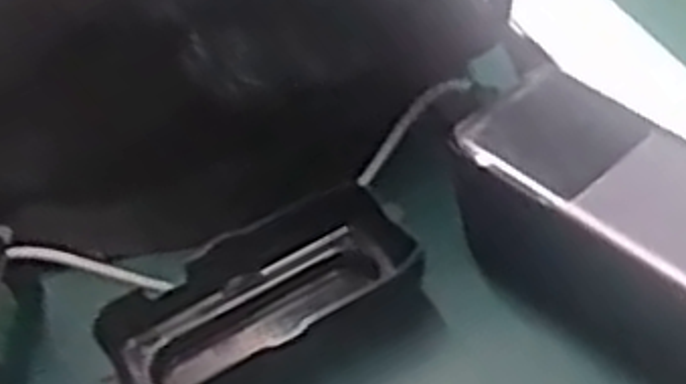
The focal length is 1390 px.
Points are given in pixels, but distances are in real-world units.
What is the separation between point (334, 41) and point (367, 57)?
0.014 meters

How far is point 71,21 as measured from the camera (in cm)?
55.5

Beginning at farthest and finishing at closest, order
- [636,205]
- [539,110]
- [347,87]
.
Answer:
1. [347,87]
2. [539,110]
3. [636,205]

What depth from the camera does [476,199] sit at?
0.494 metres

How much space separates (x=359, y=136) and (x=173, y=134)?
0.245 ft

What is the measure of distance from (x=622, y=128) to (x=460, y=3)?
0.277 feet

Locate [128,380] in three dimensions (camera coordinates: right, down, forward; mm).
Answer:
(-73, 65, 484)

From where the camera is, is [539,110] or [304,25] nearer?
[539,110]

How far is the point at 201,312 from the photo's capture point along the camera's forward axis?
0.492 m

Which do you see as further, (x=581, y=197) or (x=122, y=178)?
(x=122, y=178)

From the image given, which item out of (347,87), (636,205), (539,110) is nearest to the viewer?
(636,205)

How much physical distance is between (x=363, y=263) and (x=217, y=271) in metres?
0.051

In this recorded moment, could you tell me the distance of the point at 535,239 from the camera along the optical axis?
19.03 inches

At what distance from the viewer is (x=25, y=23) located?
559 mm

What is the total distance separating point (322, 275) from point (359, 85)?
3.05 inches

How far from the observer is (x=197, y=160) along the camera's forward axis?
0.537m

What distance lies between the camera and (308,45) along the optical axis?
532mm

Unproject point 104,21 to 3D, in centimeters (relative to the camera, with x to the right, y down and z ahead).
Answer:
(-9.1, -6.5, 55.2)

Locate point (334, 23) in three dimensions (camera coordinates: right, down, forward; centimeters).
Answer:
(-0.3, -6.3, 52.5)

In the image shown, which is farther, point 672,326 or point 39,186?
point 39,186

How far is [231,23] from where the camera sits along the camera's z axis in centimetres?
53.8

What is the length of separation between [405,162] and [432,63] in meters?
0.038

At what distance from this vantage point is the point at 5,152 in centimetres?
56.3
